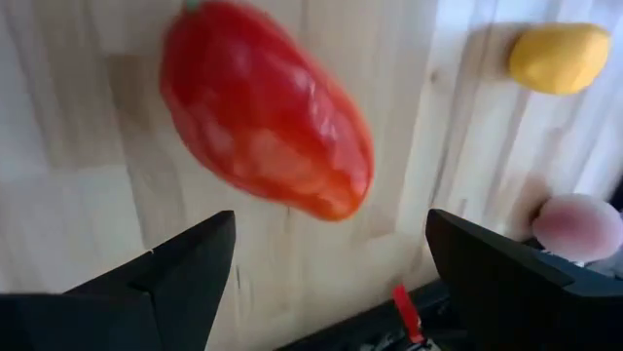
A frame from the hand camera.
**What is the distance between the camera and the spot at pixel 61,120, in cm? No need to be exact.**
I'd say 13 cm.

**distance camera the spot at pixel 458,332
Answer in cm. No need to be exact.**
30 cm or so.

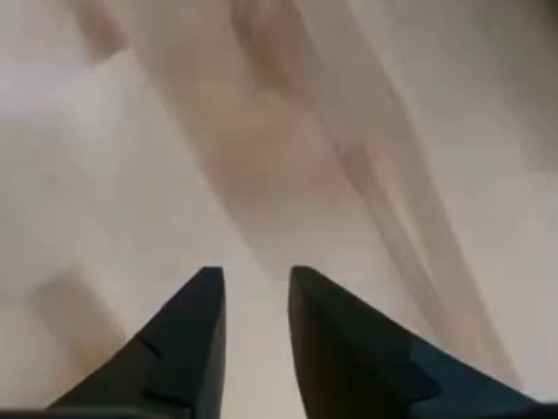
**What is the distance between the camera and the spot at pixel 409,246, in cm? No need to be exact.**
I'd say 21 cm.

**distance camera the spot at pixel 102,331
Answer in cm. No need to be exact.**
18 cm or so.

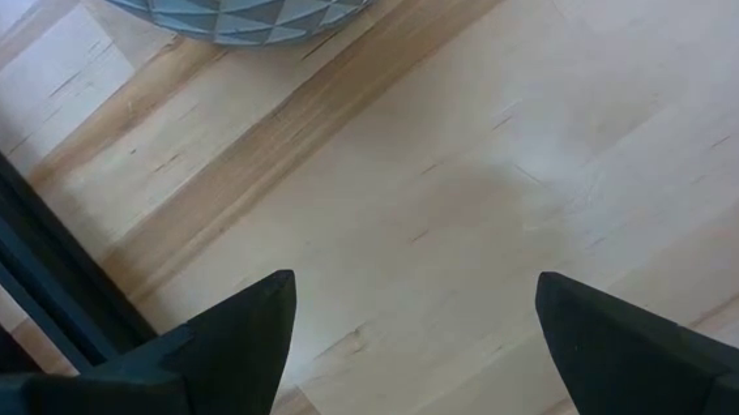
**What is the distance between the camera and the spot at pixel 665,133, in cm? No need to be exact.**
I'd say 17 cm.

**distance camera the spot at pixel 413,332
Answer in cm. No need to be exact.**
18 cm or so.

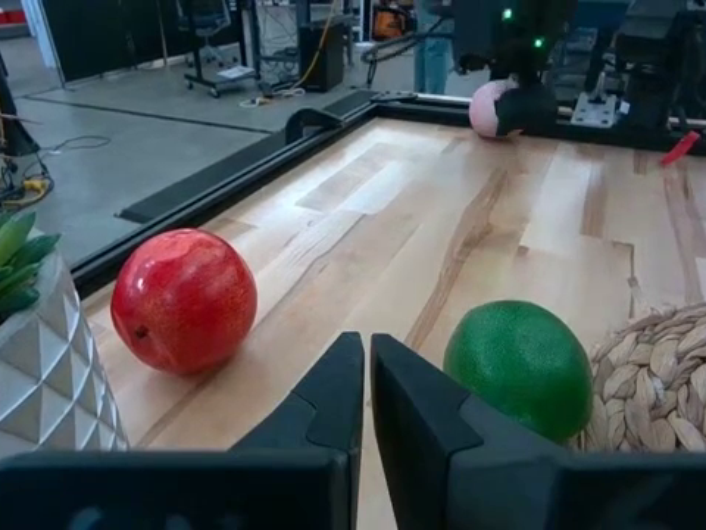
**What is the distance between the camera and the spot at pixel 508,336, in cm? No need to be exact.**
I'd say 22 cm.

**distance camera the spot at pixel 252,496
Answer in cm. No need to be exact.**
3 cm or so.

